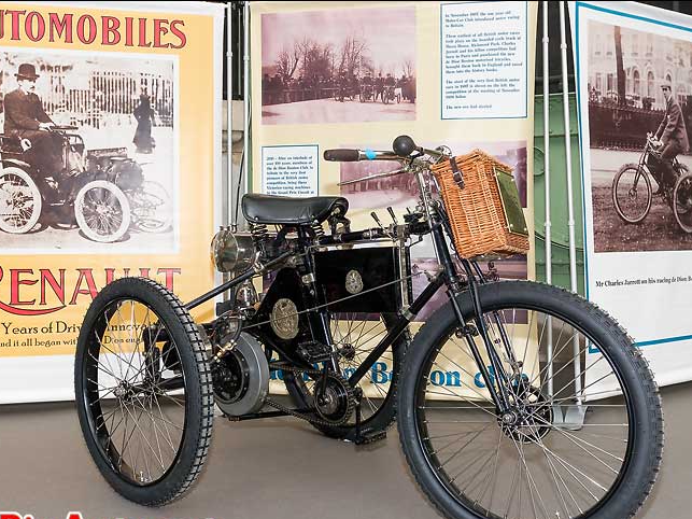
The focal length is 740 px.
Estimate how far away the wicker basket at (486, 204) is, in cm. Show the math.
Endpoints: (468, 152), (500, 254)
True size ≈ 28.0 cm
Size in the image = sqrt((500 - 468)^2 + (254 - 152)^2) = 107 px
Distance = focal length * true size / size in the image = 740 * 28.0 / 107 = 193.6 cm
